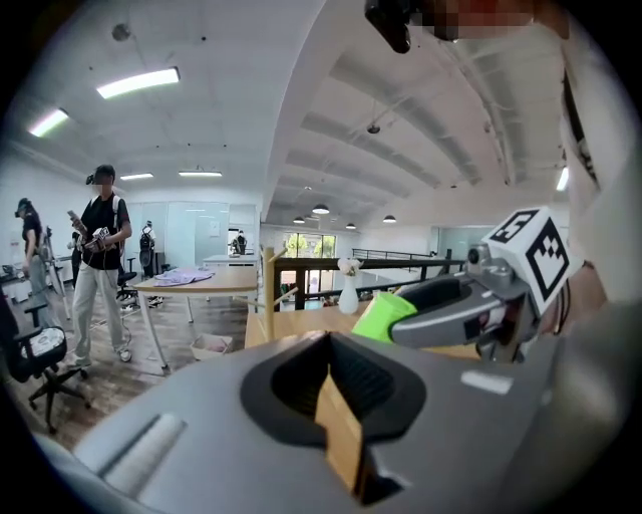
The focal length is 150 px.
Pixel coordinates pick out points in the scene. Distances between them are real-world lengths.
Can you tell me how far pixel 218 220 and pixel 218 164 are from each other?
1790 mm

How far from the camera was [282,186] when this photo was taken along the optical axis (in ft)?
16.64

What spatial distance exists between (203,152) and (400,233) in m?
7.71

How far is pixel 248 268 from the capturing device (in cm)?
177.0

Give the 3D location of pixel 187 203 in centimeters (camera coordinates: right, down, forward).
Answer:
(-434.5, -166.7, 369.4)

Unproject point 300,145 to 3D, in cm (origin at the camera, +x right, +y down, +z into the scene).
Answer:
(-61.6, -288.0, 340.5)

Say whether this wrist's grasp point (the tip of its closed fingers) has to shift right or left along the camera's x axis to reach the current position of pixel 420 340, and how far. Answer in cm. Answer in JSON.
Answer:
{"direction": "right", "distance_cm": 7.3}

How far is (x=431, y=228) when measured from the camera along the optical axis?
5437mm

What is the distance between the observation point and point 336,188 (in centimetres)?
572.4

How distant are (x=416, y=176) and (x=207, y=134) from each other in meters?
5.97

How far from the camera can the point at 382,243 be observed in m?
6.93

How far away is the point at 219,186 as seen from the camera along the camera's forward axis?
4.07m

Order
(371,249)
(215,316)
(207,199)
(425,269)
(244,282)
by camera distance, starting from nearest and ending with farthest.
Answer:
(244,282) → (425,269) → (215,316) → (207,199) → (371,249)

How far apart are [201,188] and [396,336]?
231.97 inches

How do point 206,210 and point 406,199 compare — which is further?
point 406,199

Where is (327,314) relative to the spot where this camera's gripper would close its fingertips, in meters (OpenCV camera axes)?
(0.009, 0.245, 0.626)

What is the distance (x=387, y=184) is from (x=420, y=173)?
1.38 m

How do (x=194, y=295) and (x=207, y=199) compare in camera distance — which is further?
(x=207, y=199)

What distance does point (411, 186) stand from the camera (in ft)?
17.30

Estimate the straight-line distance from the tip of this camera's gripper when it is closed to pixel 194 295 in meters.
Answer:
1.27

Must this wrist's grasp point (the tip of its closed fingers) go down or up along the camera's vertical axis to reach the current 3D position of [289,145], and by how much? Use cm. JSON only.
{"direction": "up", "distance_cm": 124.2}

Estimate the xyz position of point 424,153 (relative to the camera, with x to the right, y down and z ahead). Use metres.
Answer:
(2.658, -2.717, 3.113)

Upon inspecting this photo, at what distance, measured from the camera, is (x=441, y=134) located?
7.163ft

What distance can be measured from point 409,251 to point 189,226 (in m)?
8.24

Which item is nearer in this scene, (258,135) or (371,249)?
(258,135)

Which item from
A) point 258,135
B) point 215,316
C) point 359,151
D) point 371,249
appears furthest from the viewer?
point 371,249

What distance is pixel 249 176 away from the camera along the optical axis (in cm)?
434.7
